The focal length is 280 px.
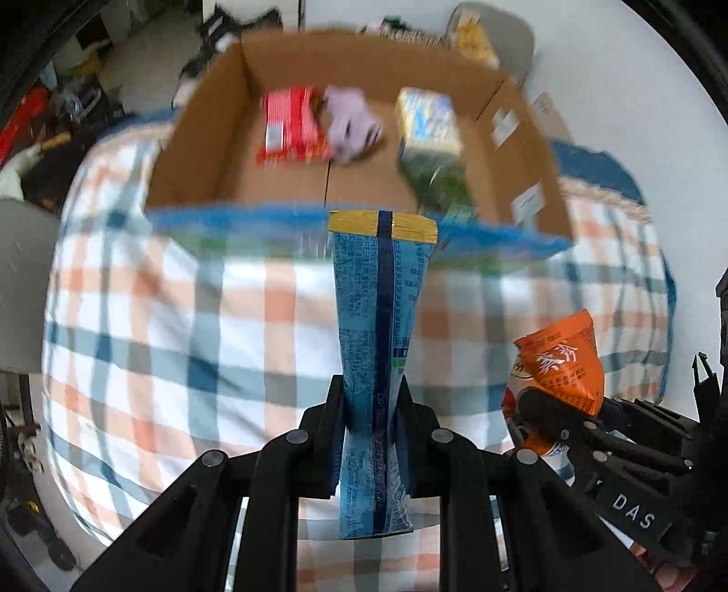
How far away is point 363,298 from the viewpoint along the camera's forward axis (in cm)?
8.9

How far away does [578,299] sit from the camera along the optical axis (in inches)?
11.20

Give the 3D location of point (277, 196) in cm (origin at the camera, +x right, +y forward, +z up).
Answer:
(-8.6, 24.8, 11.0)

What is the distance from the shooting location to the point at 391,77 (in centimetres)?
25.7

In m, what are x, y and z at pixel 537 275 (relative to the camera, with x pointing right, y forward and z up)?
(0.199, 0.279, 0.039)

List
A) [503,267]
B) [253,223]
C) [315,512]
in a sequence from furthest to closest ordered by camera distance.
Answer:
[503,267]
[315,512]
[253,223]

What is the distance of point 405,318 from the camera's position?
3.55 inches

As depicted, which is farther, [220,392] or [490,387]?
[490,387]

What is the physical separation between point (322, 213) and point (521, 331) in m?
0.234

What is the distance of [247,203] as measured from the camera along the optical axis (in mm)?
243

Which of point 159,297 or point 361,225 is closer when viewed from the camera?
point 361,225

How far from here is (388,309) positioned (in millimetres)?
89

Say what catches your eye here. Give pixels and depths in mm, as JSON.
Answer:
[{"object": "tall blue packet", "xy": [380, 319], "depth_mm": 90}, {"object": "open cardboard box", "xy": [205, 137], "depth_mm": 214}, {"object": "red packet", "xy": [289, 125], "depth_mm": 261}, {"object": "yellow-green pack", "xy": [430, 137], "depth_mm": 237}, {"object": "plaid cloth", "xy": [182, 342], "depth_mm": 214}]

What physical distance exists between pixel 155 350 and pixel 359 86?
0.377 meters

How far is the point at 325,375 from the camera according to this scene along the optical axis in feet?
0.751

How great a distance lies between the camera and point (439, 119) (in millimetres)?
244

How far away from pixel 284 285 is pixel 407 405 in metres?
0.173

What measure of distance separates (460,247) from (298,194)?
0.526 ft
